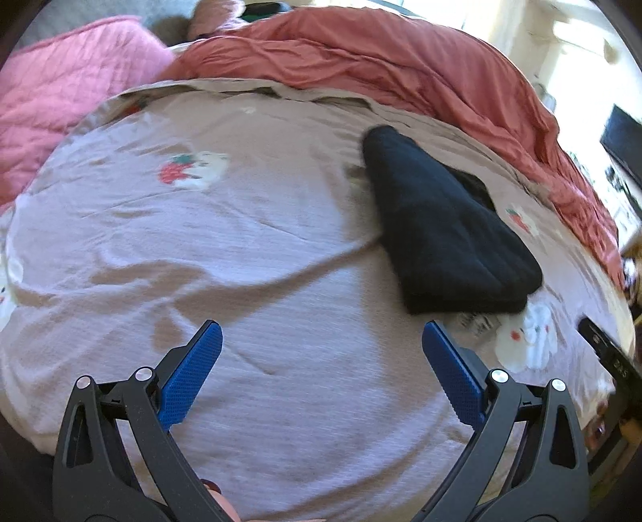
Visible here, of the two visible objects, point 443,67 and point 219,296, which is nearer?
point 219,296

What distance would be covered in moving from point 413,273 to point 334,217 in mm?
109

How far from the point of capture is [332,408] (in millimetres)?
129

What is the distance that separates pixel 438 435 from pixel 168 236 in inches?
10.48

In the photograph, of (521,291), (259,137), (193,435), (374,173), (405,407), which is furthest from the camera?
(259,137)

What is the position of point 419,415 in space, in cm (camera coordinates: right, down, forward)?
(6.7, 10.6, 13.1)

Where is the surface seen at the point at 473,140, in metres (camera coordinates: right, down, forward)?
(0.417, -0.317, 0.526)

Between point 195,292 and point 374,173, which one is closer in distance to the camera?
point 195,292

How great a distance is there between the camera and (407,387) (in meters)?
0.144

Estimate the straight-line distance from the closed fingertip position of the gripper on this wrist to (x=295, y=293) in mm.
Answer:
52

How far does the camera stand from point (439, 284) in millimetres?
160

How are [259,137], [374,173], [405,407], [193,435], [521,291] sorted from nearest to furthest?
[193,435], [405,407], [521,291], [374,173], [259,137]

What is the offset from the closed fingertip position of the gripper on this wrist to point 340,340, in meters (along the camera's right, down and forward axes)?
(0.014, 0.022, 0.031)

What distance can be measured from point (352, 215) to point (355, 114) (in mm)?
364

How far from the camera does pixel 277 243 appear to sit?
21.1 cm

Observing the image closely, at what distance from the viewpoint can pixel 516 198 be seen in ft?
1.457

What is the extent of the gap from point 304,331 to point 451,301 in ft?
0.396

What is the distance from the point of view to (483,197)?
282 millimetres

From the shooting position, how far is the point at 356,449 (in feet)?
0.371

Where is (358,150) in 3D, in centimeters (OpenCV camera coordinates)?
(6.3, -17.4, 37.8)

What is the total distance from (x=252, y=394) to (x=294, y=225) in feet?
0.505

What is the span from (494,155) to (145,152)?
2.624 ft

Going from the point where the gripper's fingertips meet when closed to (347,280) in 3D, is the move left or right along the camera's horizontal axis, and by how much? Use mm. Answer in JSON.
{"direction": "right", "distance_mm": 22}

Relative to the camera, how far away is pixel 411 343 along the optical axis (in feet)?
0.553

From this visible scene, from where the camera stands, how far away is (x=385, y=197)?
0.226 m

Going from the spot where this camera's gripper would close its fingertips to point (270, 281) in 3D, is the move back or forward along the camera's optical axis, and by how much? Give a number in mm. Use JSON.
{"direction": "forward", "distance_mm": 42}

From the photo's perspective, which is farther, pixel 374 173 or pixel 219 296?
pixel 374 173
